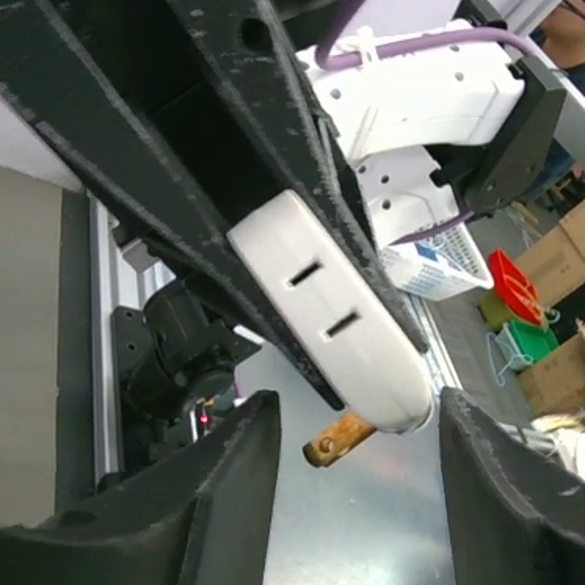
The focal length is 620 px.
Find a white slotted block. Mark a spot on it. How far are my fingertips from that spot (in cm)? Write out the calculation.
Where the fingertips would meet: at (356, 401), depth: about 14.9 cm
White slotted block: at (314, 298), depth: about 11.9 cm
Forward = object depth - fingertip depth = 11.9 - 14.9 = -3.0 cm
Right of the fingertips: about -0.8 cm
Down from the fingertips: about -2.4 cm
Total distance = sqrt(forward^2 + right^2 + down^2) = sqrt((-3.0)^2 + (-0.8)^2 + (-2.4)^2) = 3.9 cm
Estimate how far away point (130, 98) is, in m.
0.153
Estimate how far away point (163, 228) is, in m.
0.138
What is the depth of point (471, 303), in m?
3.539
